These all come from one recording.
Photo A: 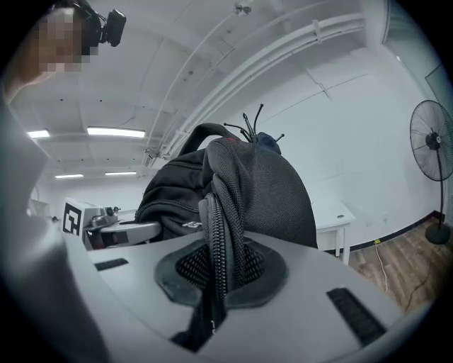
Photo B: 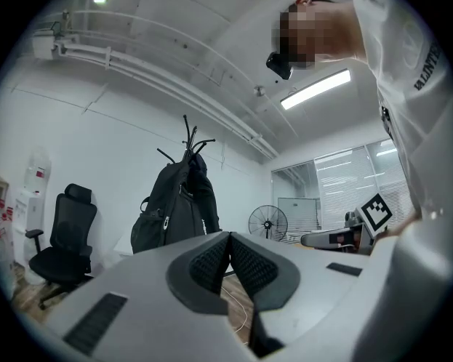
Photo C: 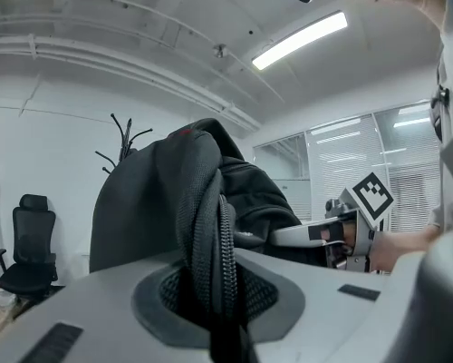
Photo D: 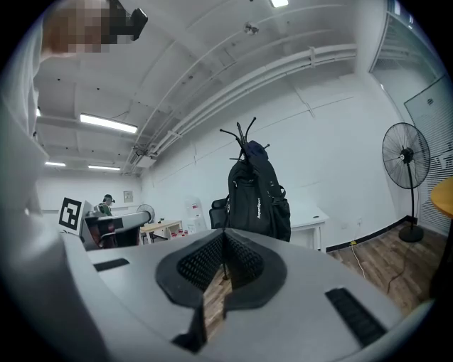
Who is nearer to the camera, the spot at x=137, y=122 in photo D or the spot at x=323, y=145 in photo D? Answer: spot at x=323, y=145 in photo D
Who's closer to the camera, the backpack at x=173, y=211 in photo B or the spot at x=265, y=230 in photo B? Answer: backpack at x=173, y=211 in photo B
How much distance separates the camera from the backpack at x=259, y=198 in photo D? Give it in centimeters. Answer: 52
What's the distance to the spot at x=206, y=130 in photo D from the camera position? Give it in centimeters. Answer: 232
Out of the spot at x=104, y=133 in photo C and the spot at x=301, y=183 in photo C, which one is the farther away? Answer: spot at x=301, y=183 in photo C
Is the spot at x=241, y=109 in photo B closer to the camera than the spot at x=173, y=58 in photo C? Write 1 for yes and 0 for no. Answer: 0
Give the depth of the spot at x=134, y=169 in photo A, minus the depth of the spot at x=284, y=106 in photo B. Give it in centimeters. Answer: 240
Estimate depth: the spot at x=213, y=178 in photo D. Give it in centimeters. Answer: 216
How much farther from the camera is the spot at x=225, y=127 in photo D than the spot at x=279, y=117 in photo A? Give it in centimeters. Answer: 69
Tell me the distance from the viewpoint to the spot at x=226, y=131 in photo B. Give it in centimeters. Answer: 237
